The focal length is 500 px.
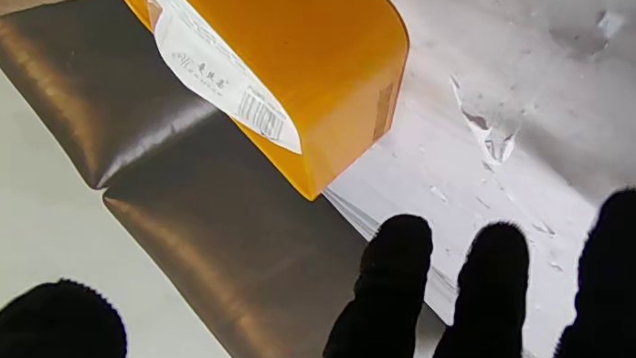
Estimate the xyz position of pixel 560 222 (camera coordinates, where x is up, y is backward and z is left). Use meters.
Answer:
(-0.017, -0.191, -0.100)

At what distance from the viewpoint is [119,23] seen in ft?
2.28

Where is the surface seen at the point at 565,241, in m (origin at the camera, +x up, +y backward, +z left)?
(-0.026, -0.197, -0.106)

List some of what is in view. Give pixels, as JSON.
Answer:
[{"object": "barcode", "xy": [261, 116]}]

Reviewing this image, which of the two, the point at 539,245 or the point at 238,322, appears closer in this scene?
the point at 539,245

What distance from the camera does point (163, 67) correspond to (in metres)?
0.67

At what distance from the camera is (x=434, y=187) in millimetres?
284

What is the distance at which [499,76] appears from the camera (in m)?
0.17

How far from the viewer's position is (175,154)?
61.6 centimetres

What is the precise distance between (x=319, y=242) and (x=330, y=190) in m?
0.07

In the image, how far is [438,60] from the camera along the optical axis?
0.20 meters

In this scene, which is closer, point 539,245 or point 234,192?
point 539,245

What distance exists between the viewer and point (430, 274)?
1.367ft

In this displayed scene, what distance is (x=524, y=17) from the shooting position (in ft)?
0.47

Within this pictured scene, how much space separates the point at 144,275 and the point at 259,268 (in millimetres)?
117

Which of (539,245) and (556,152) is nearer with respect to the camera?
(556,152)

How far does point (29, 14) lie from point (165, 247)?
0.35 meters

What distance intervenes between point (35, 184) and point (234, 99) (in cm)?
42.1
